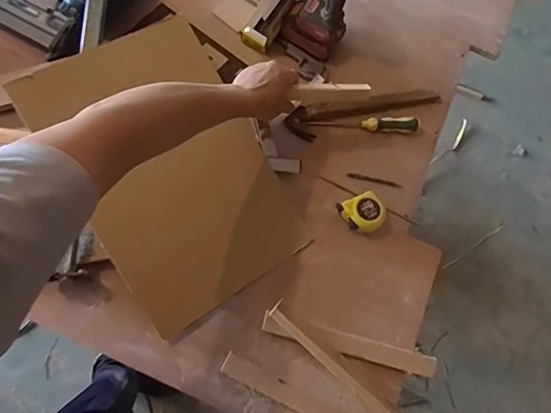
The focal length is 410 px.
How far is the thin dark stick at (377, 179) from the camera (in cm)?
77.9
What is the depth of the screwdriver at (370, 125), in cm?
79.6
